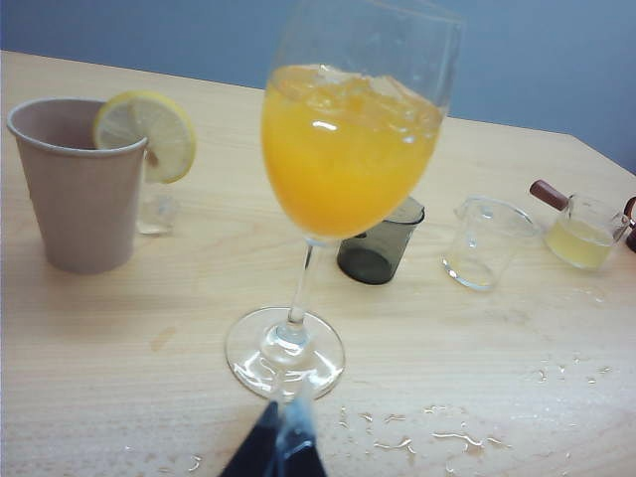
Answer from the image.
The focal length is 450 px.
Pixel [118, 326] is 0.000 meters above the table.
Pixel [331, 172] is 0.141 meters above the table.
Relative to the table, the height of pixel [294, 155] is 0.142 meters.
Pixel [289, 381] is 0.000 meters above the table.
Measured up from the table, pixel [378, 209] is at 0.126 meters.
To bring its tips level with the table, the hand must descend 0.131 meters.
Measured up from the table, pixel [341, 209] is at 0.125 meters.
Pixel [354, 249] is 0.024 meters above the table.
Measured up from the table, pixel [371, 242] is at 0.038 meters.
